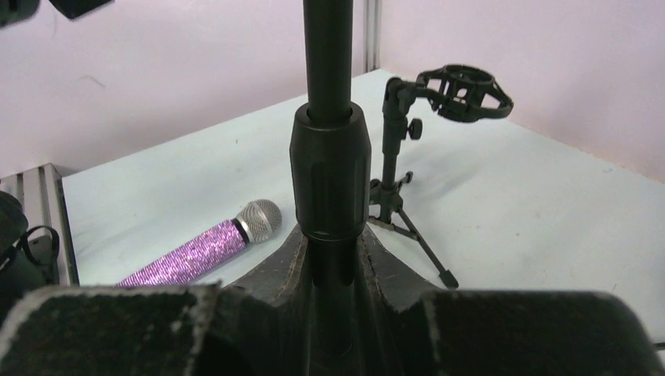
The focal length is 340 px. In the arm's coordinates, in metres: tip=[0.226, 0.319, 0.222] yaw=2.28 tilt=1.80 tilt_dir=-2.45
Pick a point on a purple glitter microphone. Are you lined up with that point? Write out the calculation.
Purple glitter microphone: at (176, 269)
Where the gripper would land if lowered vertically: below the picture
Gap right in the picture ≈ -0.179 m
Gap up in the picture ≈ 0.123 m
Picture right, in the arm's axes = (cos(yaw), sin(yaw)) = (cos(2.28), sin(2.28)) = (-0.651, 0.759)
Picture up, in the arm's axes = (-sin(yaw), cos(yaw)) = (-0.759, -0.651)
Move = gap right × picture right + gap up × picture up = -0.179 × (-0.651, 0.759) + 0.123 × (-0.759, -0.651) = (0.023, -0.216) m
New position = tip + move = (0.226, 0.319) + (0.023, -0.216) = (0.249, 0.103) m
Distance to move = √(0.023² + (-0.216)²) = 0.217 m
Lined up (within 0.02 m)? 0.217 ≥ 0.02, so no
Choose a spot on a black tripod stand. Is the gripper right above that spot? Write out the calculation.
Black tripod stand: at (470, 84)
Where the gripper would land if lowered vertically: below the picture
Gap right in the picture ≈ 0.128 m
Gap up in the picture ≈ 0.206 m
Picture right, in the arm's axes = (cos(yaw), sin(yaw)) = (cos(2.28), sin(2.28)) = (-0.651, 0.759)
Picture up, in the arm's axes = (-sin(yaw), cos(yaw)) = (-0.759, -0.651)
Move = gap right × picture right + gap up × picture up = 0.128 × (-0.651, 0.759) + 0.206 × (-0.759, -0.651) = (-0.240, -0.037) m
New position = tip + move = (0.226, 0.319) + (-0.240, -0.037) = (-0.014, 0.282) m
Distance to move = √((-0.240)² + (-0.037)²) = 0.243 m
Lined up (within 0.02 m)? 0.243 ≥ 0.02, so no
